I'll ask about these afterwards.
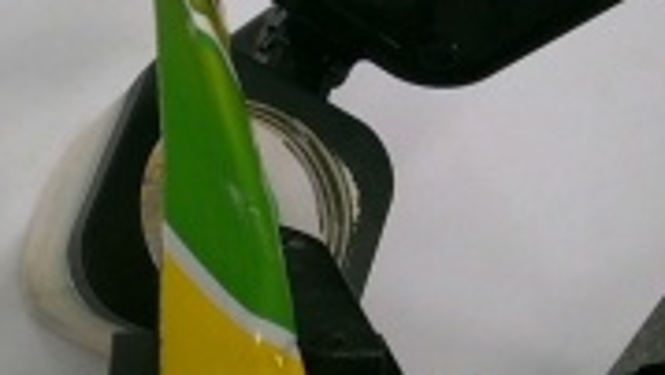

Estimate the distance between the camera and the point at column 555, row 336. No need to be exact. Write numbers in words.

Thirty-six centimetres

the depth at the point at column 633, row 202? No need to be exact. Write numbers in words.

Thirty-nine centimetres

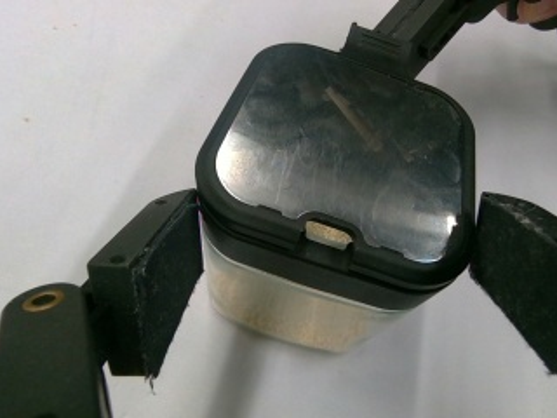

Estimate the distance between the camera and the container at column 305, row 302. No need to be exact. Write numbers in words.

Ten centimetres

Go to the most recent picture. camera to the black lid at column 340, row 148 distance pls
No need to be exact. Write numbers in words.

Nine centimetres

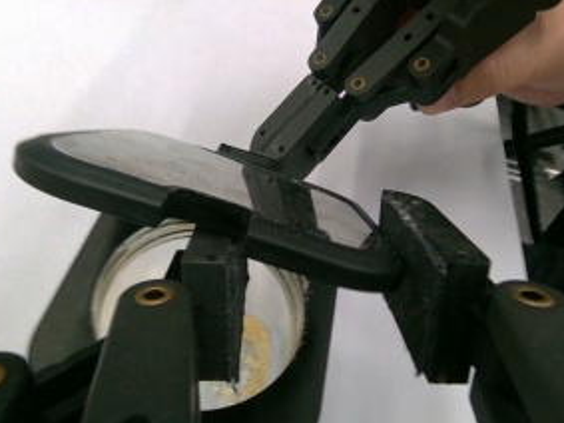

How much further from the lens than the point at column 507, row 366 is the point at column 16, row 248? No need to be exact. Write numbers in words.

Thirteen centimetres

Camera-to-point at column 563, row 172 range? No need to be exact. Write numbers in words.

One hundred thirty-one centimetres

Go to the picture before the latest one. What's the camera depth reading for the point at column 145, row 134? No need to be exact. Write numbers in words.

Twenty-one centimetres

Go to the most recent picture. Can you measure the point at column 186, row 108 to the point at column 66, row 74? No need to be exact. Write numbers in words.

Eight centimetres

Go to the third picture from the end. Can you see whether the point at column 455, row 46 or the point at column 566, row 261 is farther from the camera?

The point at column 566, row 261

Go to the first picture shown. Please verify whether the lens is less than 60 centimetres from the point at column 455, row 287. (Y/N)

Y

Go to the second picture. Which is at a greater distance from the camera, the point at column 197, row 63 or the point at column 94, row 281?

The point at column 197, row 63

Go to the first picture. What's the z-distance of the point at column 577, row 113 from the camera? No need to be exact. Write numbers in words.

Thirty-eight centimetres

